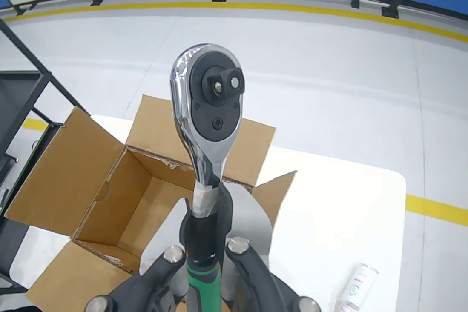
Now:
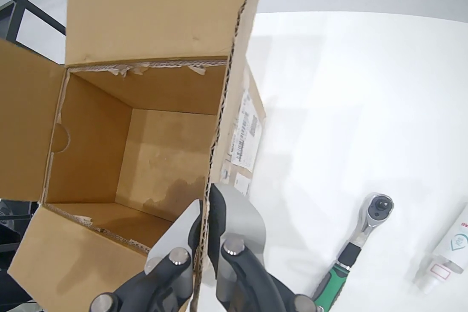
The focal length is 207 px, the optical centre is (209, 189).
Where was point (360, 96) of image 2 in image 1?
[297, 194]
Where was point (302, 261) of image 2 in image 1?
hidden
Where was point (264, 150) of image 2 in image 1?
hidden
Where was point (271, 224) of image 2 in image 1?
hidden
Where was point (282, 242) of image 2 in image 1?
hidden
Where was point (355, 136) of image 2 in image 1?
[295, 219]
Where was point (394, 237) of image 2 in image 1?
[321, 286]
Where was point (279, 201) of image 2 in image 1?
hidden
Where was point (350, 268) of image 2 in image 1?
hidden
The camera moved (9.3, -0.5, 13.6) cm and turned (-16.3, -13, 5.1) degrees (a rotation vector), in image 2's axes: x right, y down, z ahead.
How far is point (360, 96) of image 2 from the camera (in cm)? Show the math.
Match in image 1: (297, 194)
Lens distortion: too large to triangulate
Depth ≈ 29.9 cm
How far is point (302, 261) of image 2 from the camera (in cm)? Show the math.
Match in image 1: hidden, so can't triangulate
Depth ≈ 32.8 cm
